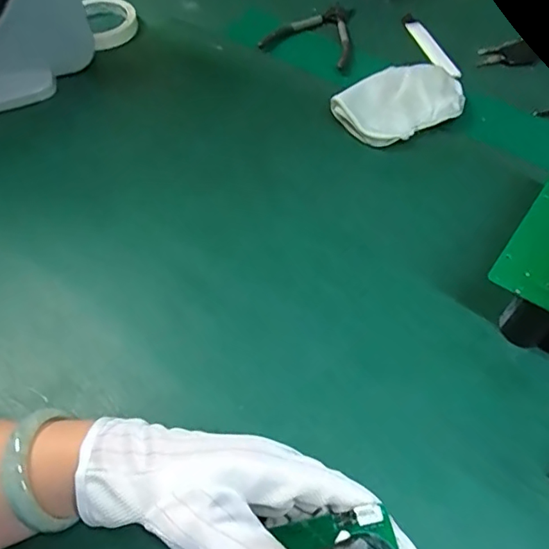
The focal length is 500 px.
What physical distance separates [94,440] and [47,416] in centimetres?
4.3

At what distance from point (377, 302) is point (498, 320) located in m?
0.093

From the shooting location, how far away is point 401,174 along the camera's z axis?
490 millimetres

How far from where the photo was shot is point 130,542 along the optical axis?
0.943 feet

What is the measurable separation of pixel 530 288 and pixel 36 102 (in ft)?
1.710

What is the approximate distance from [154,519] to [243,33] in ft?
1.893

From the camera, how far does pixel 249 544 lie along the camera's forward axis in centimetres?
23.9

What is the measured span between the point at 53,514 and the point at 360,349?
235 mm

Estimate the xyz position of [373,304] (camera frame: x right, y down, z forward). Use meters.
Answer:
(0.081, 0.025, 0.408)

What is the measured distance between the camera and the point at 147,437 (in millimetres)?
270

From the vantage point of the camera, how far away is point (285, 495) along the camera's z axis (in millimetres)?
247

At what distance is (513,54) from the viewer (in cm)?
59.3

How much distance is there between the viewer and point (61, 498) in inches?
10.80

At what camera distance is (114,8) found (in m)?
0.649

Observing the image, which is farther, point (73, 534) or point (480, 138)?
point (480, 138)

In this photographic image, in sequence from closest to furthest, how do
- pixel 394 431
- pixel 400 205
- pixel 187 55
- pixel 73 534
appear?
pixel 73 534, pixel 394 431, pixel 400 205, pixel 187 55

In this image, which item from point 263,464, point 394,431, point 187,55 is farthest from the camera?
point 187,55

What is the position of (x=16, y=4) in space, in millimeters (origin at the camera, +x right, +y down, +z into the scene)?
(-256, -269, 491)

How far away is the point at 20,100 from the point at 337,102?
33.8 centimetres

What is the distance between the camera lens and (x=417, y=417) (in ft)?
1.172

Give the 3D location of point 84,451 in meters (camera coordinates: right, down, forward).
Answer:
(-0.104, 0.097, 0.266)

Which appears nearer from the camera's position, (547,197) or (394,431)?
(394,431)
